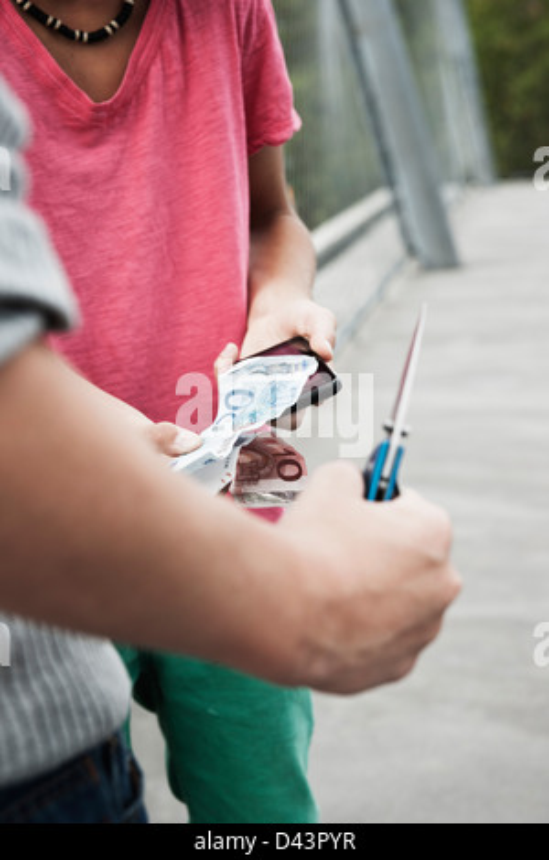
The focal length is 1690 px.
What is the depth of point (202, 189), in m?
1.278
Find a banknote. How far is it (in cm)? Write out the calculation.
Location: (249, 405)
Endpoints: (174, 471), (310, 355)
Size in pixels = √((310 − 174)² + (471 − 355)²) = 179 px
Actual size ≈ 12.5 cm
Depth = focal length × actual size / size in pixels = 1690 × 12.5 / 179 = 118.0 cm
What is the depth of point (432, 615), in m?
0.868
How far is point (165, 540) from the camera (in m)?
0.787
